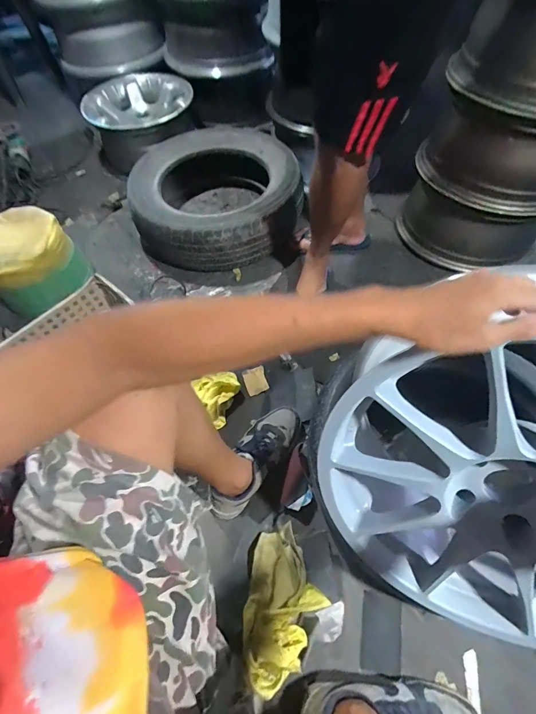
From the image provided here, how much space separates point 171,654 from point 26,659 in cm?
17.2

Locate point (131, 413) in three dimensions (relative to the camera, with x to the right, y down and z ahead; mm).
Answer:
(-140, 58, 349)

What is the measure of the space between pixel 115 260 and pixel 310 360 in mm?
877

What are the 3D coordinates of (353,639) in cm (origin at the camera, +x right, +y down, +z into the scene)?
(15.2, 50.7, 61.0)

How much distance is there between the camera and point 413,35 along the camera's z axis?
491 millimetres

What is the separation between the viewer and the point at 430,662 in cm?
59.1

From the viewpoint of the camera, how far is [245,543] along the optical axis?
68.6 cm

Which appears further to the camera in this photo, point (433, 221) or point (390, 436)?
point (433, 221)

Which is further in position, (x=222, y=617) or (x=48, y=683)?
(x=222, y=617)

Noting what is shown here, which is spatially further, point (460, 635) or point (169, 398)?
point (460, 635)

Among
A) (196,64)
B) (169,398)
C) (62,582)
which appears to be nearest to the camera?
(62,582)

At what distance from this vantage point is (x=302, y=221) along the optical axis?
111.9 centimetres

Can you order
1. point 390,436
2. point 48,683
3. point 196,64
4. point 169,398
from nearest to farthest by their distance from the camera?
point 48,683, point 169,398, point 390,436, point 196,64

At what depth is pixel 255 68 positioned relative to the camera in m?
1.371

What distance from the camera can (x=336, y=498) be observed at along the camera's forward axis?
0.501m

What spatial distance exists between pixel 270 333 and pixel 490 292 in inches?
7.12

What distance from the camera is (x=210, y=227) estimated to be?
37.05 inches

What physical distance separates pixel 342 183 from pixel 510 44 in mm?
496

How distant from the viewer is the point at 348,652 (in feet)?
1.971

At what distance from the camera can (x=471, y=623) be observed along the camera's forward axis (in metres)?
0.490

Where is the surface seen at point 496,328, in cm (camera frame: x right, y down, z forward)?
(18.6, -2.4, 27.8)

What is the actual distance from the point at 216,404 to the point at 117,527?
493mm

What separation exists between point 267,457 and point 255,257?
2.090ft
